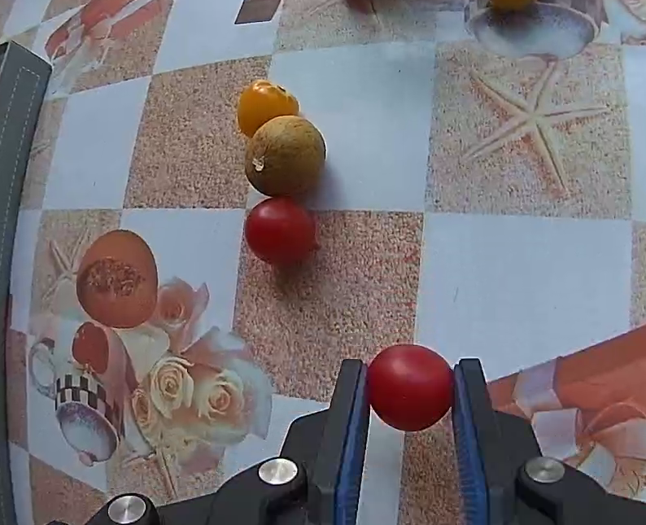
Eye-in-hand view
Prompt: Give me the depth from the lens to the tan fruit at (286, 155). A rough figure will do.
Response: It's roughly 15 cm from the lens.

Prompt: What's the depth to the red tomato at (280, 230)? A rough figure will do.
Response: Around 15 cm.

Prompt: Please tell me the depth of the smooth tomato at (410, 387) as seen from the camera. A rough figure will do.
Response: That's 11 cm.

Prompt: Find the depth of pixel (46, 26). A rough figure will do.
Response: Its depth is about 26 cm.

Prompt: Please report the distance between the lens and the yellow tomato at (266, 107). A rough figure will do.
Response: Looks like 16 cm.

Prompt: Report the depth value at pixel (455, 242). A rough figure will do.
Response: 15 cm, roughly.

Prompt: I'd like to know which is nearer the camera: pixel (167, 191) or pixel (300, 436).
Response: The closer one is pixel (300, 436).

